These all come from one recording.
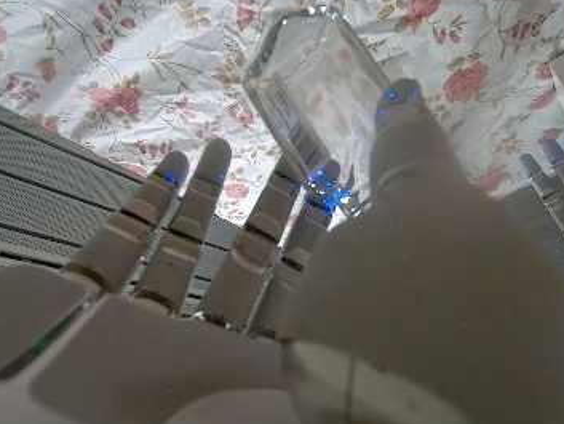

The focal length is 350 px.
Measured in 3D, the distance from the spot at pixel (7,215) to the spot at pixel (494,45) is 60 in.
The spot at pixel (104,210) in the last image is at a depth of 59 in.
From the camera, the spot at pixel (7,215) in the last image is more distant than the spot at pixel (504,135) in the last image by 13 in.
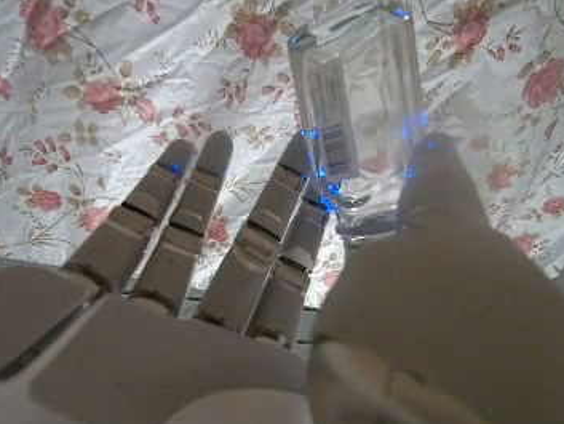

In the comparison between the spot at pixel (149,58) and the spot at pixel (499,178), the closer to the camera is the spot at pixel (149,58).
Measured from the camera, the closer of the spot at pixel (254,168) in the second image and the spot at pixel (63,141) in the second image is the spot at pixel (63,141) in the second image.
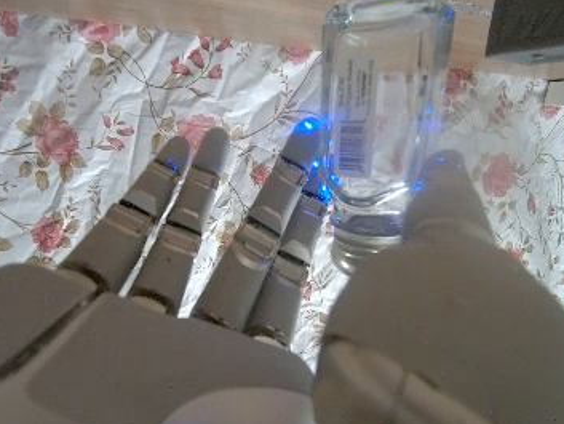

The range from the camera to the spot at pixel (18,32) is 18 in.
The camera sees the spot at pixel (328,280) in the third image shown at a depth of 27 in.
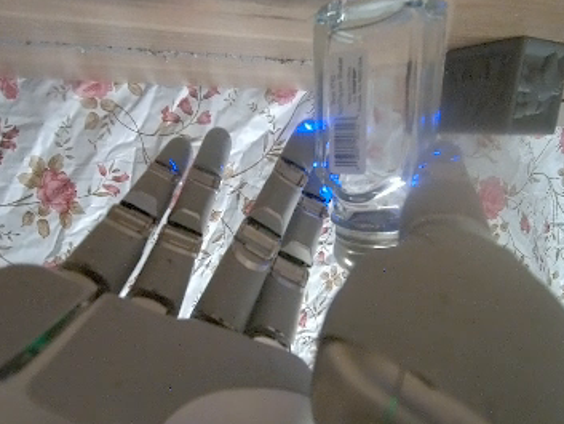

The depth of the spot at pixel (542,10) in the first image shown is 26 in.
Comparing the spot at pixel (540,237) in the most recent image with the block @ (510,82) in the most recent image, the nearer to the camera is the block @ (510,82) in the most recent image.
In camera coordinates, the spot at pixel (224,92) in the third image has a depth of 22 in.
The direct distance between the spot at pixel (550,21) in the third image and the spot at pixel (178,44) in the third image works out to 17 in.
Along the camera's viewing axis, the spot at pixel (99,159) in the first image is 62 in out.
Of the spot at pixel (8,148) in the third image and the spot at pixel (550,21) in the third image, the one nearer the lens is the spot at pixel (550,21) in the third image.
